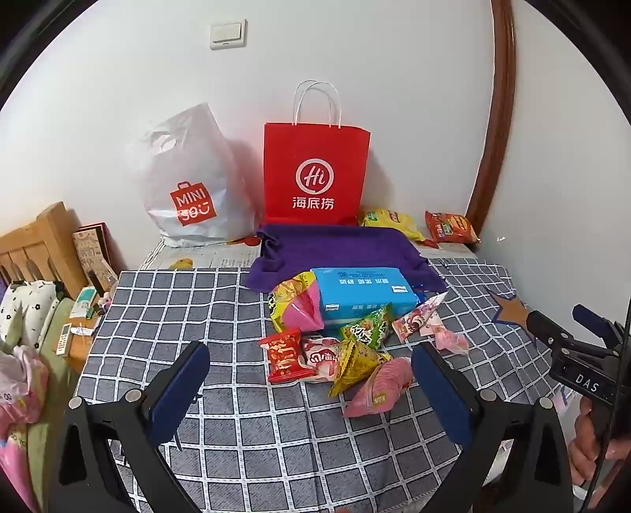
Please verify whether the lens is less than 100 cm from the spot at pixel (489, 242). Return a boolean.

true

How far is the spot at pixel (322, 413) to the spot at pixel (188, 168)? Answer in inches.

roughly 18.8 in

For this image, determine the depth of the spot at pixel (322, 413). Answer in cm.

24.5 cm from the camera.

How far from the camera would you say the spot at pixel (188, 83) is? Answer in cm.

The camera is 39.5 cm from the spot at pixel (188, 83).

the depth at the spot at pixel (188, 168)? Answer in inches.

It's 16.0 in away.

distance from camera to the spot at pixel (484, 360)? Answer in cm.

29.9 cm or so.

